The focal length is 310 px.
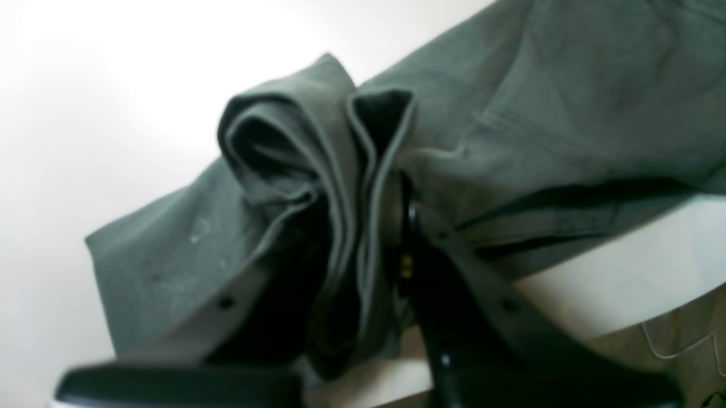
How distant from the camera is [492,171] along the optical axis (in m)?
0.130

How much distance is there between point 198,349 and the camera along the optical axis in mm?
53

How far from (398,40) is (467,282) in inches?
4.90

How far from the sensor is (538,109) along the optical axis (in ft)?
0.426

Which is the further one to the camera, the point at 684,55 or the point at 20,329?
the point at 20,329

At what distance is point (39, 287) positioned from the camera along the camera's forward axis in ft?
0.629

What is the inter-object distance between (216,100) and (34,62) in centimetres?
11.6

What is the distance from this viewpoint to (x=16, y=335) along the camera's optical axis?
19.8 cm

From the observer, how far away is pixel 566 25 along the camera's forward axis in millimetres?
131

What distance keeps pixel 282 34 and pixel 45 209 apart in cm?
17.8

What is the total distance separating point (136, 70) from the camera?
0.166 metres

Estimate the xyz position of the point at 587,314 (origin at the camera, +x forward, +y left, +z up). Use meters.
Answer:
(0.145, -0.104, -0.051)

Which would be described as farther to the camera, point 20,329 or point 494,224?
point 20,329

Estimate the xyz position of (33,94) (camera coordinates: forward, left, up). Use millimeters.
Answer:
(174, 194, 66)

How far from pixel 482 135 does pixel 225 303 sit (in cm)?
11.6

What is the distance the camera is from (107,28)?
0.545 ft

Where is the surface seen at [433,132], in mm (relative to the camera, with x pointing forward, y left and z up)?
(135, -28, 33)

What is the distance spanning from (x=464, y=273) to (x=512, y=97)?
0.311ft

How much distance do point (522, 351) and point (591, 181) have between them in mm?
106

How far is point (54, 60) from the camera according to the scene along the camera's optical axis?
17.1 centimetres
